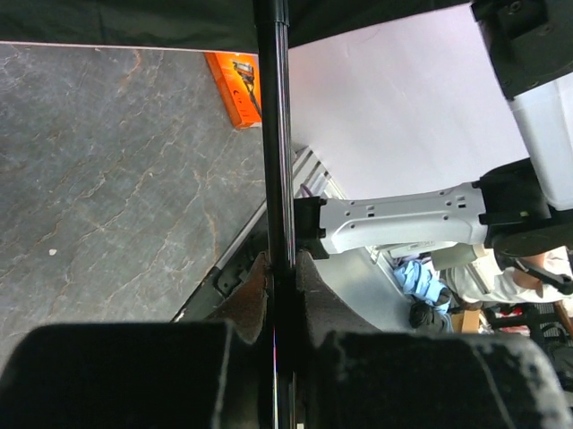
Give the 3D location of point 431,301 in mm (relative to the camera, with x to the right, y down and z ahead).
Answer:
(342, 211, 852)

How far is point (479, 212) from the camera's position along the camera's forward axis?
387 millimetres

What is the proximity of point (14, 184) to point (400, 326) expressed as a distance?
0.442 meters

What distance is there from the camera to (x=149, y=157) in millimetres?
484

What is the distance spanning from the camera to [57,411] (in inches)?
1.14

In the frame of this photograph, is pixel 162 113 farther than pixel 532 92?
Yes

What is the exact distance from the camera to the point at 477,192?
398mm

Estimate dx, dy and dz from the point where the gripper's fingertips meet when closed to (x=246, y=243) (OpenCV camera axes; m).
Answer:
(-0.070, 0.025, 0.407)

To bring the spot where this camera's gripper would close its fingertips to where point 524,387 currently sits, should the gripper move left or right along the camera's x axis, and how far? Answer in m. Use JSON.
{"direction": "right", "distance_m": 0.022}

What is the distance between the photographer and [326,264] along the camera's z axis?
2.265ft

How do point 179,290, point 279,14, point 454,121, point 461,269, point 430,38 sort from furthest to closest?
point 461,269
point 454,121
point 430,38
point 179,290
point 279,14

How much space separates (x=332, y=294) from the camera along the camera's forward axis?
0.320ft

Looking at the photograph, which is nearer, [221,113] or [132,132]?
[132,132]

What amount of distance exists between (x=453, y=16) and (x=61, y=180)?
1.925 ft

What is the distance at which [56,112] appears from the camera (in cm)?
41.1

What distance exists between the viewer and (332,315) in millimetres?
82

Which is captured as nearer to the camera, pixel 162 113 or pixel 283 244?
pixel 283 244

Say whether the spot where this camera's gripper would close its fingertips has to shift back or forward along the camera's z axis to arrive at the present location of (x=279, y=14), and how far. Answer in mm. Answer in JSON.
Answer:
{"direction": "back", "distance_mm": 51}

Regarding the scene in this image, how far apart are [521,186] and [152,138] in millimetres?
469

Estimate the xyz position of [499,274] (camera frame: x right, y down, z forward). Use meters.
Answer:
(0.775, 0.223, 1.301)

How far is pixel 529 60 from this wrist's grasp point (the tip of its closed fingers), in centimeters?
18.7

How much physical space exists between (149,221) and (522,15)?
1.394 ft

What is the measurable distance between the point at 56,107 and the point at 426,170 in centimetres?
63.3

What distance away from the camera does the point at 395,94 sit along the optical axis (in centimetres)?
64.0

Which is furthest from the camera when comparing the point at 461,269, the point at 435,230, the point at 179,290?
the point at 461,269

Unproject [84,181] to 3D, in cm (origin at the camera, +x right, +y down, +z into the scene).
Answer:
(-24.4, -4.0, 41.0)

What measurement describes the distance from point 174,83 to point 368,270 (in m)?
0.548
